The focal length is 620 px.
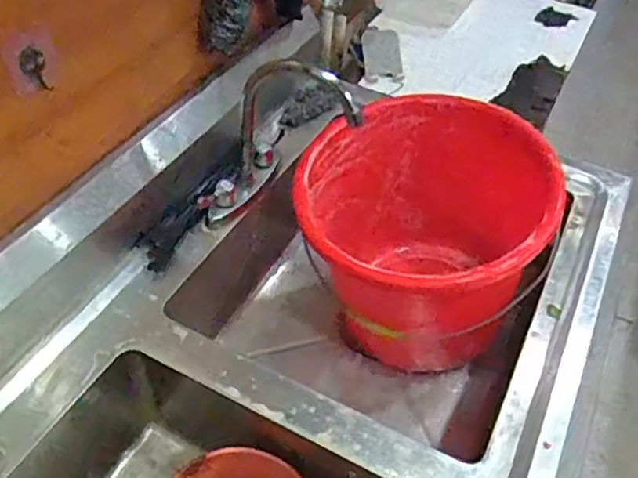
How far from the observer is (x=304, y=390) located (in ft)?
2.23

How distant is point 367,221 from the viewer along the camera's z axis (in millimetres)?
1004

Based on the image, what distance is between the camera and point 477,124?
0.85 m

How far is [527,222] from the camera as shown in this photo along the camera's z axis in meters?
0.95

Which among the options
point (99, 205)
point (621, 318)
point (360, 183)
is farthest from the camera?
point (621, 318)

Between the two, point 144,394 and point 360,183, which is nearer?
point 144,394

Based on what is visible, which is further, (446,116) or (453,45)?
(453,45)

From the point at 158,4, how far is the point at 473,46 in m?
0.72

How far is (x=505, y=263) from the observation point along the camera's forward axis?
2.306 feet

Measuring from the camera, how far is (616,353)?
63.33 inches

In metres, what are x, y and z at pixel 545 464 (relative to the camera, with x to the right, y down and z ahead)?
(0.228, 0.227, 0.630)

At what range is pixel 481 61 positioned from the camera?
1.25 m

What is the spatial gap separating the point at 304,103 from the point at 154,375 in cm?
50.1

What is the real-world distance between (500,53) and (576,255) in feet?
1.56

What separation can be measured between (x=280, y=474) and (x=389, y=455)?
14.4cm

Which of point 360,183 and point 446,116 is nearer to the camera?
point 446,116

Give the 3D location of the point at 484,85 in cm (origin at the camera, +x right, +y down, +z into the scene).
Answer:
(33.6, -31.2, 126.5)

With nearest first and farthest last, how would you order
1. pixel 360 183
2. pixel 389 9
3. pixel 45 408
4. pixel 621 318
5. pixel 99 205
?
pixel 45 408 < pixel 99 205 < pixel 360 183 < pixel 389 9 < pixel 621 318

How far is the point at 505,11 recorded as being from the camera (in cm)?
125.4

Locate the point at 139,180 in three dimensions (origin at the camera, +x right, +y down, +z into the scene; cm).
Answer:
(-22.0, -7.2, 76.7)

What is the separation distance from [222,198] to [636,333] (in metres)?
1.17

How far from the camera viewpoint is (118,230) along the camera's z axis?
772 millimetres

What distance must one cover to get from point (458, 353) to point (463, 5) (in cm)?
72.5
